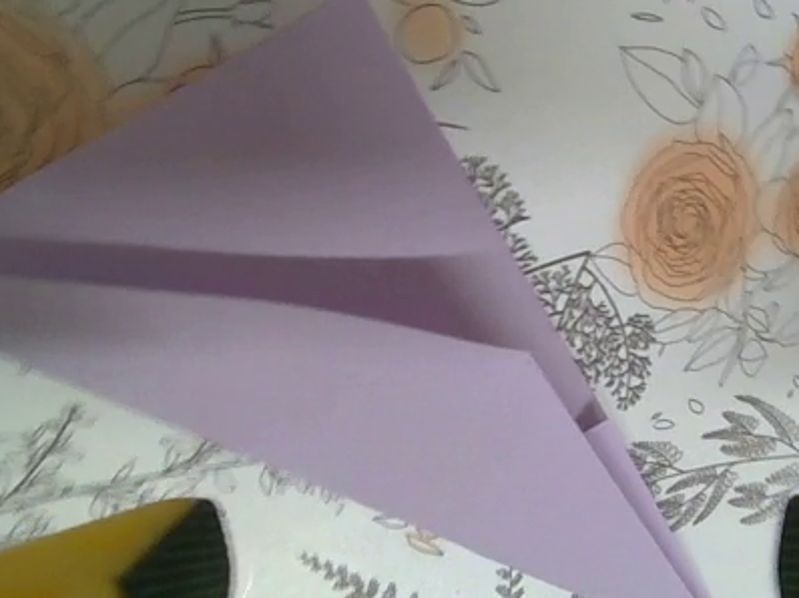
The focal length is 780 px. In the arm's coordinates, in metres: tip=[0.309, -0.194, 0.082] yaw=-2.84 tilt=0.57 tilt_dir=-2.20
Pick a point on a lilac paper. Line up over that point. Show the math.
Lilac paper: pixel (272, 265)
Spot straight below the gripper: (342, 384)
Offset right in the picture ≈ -0.012 m
Offset up in the picture ≈ 0.025 m
Picture right, in the arm's axes = (cos(yaw), sin(yaw)) = (cos(-2.84), sin(-2.84)) = (-0.955, -0.297)
Picture up, in the arm's axes = (-sin(yaw), cos(yaw)) = (0.297, -0.955)
Move = offset right · picture right + offset up · picture up = -0.012 · (-0.955, -0.297) + 0.025 · (0.297, -0.955) = (0.019, -0.020) m
New position = tip + move = (0.309, -0.194) + (0.019, -0.020) = (0.328, -0.214) m
Distance to move = √(0.019² + (-0.020)²) = 0.028 m
Lined up before moving (within 0.02 m)? 0.028 ≥ 0.02, so no
